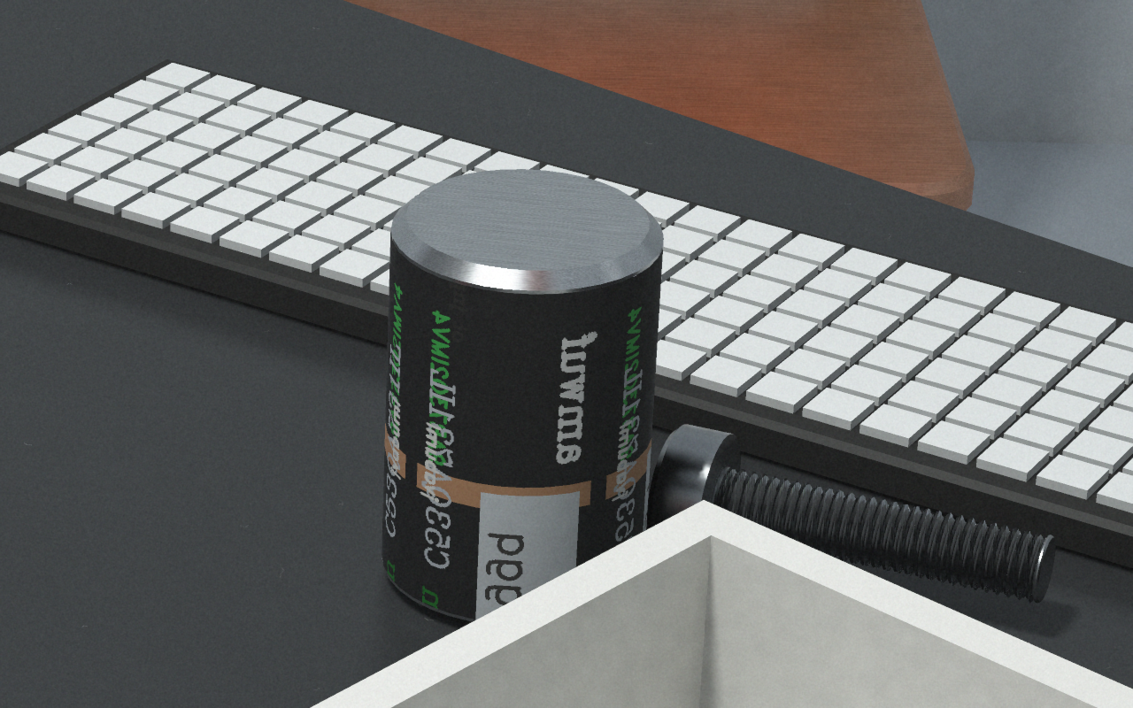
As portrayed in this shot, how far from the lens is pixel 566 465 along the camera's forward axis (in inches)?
43.83

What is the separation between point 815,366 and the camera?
125.5 centimetres

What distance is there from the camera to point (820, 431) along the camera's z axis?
1224 mm

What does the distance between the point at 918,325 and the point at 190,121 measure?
0.273 metres

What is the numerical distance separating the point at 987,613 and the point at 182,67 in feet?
1.373

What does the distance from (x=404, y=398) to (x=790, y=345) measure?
7.41 inches

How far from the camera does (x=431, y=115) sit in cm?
145.9

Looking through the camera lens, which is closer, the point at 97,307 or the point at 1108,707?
the point at 1108,707

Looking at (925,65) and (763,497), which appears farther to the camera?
(925,65)

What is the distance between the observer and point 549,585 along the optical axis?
101.0 cm

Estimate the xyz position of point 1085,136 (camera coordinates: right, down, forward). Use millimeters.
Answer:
(476, -199, 3786)

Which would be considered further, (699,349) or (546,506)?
(699,349)

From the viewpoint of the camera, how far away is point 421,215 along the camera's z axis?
111.8 centimetres

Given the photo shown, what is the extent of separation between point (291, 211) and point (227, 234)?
28mm

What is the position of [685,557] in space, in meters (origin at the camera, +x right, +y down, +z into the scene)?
(0.030, 0.051, 1.031)

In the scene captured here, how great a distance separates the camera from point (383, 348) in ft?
4.239

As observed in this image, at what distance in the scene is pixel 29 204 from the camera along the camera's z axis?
4.411ft
